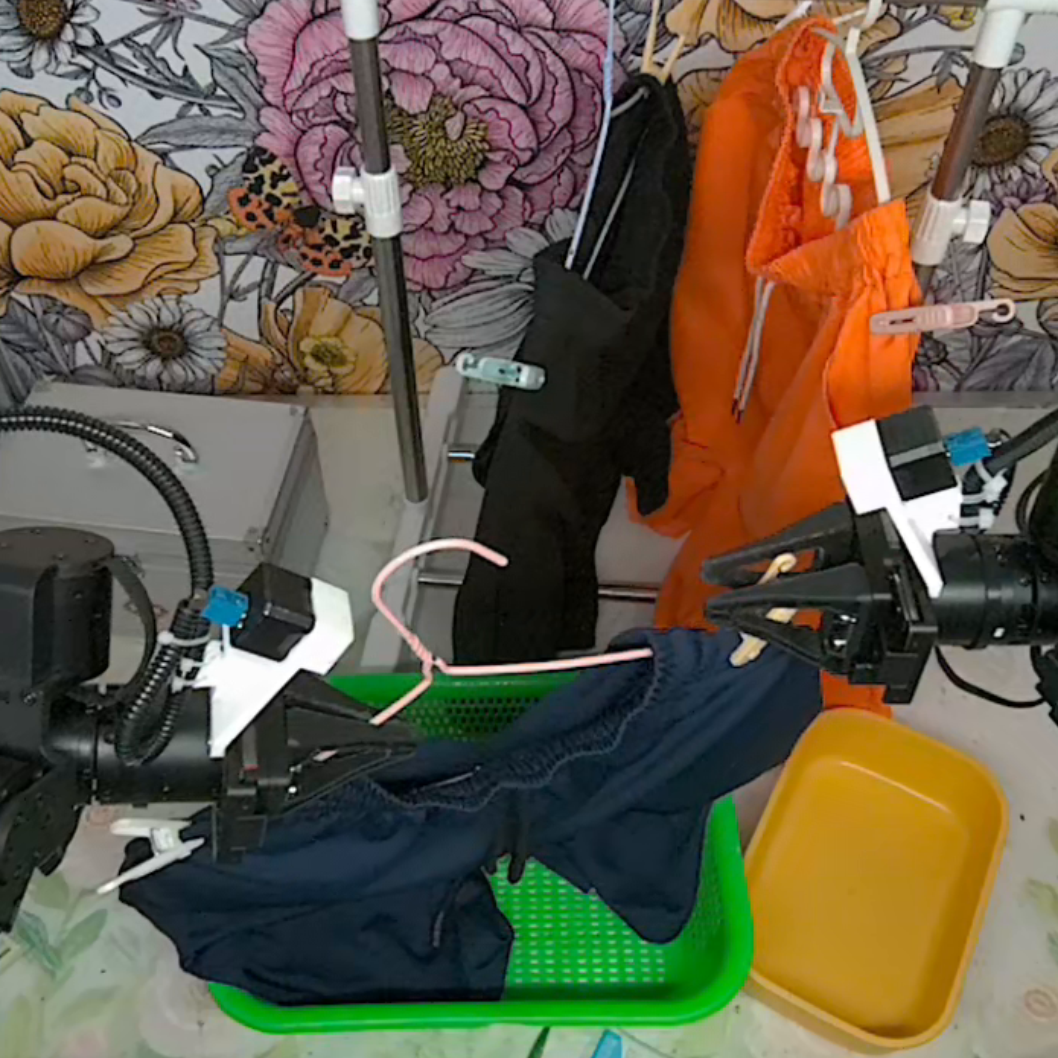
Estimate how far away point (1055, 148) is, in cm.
105.0
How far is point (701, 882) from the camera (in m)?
0.85
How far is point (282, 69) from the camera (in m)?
0.98
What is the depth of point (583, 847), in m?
0.88
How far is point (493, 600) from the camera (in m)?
0.84
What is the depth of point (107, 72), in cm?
98.7
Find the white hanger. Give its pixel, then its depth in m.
(866, 110), 0.705 m
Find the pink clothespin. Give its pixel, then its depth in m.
(889, 320), 0.674 m
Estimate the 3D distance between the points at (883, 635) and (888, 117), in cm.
61.5
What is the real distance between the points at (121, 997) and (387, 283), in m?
0.56
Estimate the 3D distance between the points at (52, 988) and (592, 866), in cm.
40.8
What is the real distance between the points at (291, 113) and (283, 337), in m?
0.26
